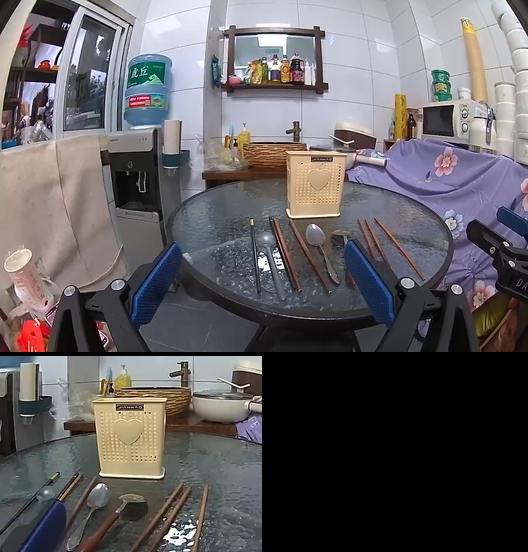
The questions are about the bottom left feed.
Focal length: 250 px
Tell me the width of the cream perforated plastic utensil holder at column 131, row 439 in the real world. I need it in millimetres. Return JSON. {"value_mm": 134}
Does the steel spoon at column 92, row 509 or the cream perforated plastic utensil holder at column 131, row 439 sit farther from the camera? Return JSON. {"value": "cream perforated plastic utensil holder"}
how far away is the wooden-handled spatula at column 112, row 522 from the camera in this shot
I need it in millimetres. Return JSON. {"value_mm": 314}
